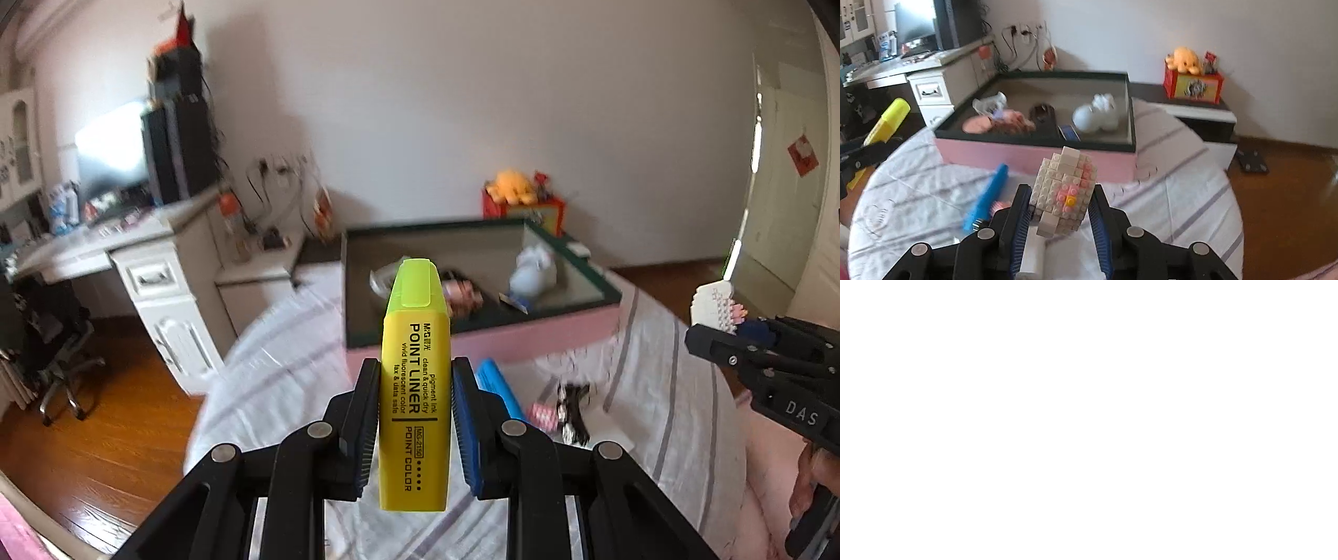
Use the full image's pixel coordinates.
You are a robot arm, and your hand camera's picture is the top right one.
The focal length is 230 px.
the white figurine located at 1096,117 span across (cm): 6.8
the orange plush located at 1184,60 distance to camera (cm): 97.0
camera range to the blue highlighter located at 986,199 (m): 0.232
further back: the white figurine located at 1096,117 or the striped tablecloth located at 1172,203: white figurine
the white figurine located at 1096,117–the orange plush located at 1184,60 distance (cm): 95.0
